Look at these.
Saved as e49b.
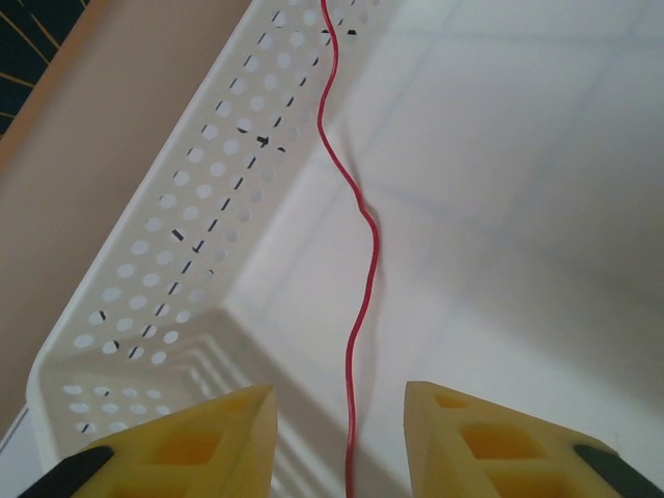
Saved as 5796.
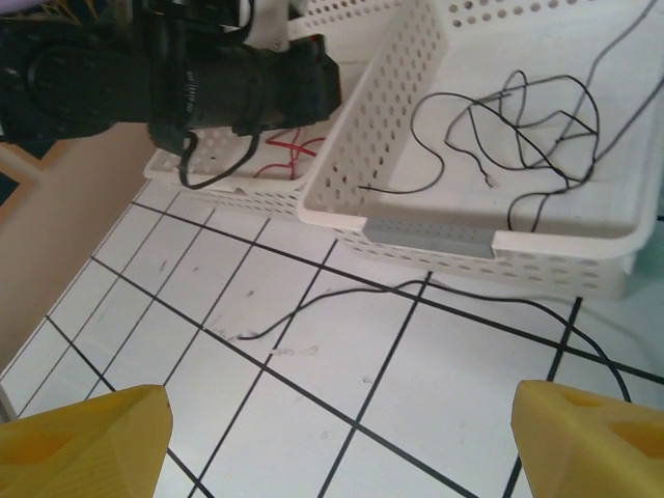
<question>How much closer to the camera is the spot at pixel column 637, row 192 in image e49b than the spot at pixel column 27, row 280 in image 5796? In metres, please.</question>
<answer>0.461 metres</answer>
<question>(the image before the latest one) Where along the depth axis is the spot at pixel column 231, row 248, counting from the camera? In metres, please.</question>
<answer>Around 0.254 metres</answer>
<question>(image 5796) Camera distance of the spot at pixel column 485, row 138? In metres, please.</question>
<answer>Around 0.350 metres</answer>
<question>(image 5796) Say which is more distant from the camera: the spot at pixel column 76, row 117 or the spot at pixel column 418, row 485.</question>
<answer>The spot at pixel column 418, row 485</answer>
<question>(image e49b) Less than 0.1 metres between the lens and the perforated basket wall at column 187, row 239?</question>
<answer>No</answer>
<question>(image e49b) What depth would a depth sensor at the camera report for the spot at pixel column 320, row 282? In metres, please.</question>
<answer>Around 0.225 metres</answer>
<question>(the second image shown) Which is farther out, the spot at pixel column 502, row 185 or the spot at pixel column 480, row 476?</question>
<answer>The spot at pixel column 502, row 185</answer>
